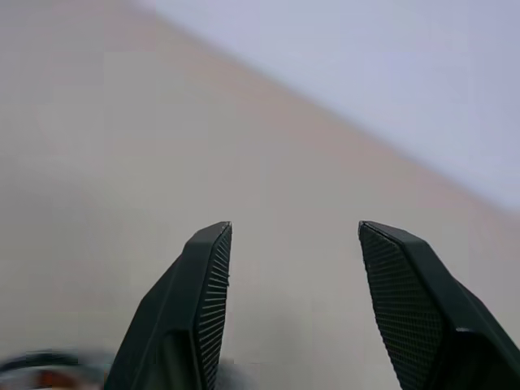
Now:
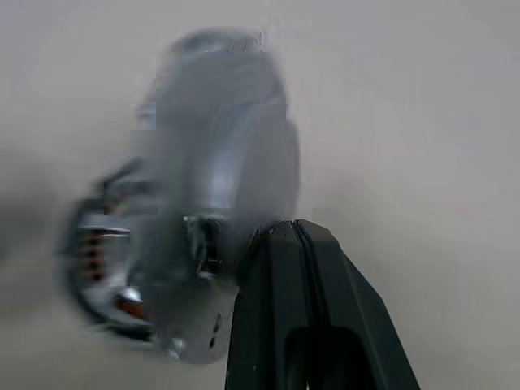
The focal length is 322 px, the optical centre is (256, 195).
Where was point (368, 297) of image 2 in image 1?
on the gripper
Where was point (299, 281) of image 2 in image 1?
on the gripper
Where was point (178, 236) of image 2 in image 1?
out of view
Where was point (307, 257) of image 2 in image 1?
on the gripper
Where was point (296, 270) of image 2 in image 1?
on the gripper
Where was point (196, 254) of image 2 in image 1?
out of view
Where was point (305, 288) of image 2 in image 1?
on the gripper
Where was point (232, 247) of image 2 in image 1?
out of view
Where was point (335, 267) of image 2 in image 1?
on the gripper
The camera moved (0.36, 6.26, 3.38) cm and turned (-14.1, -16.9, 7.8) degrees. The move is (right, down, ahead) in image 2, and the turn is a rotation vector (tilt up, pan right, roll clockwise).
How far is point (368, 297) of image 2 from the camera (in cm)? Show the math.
Same point in image 1: it moves with the camera, so can't triangulate
Depth by eye ≈ 6.4 cm
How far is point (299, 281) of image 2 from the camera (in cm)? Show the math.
Same point in image 1: it moves with the camera, so can't triangulate
Depth by eye ≈ 6.4 cm
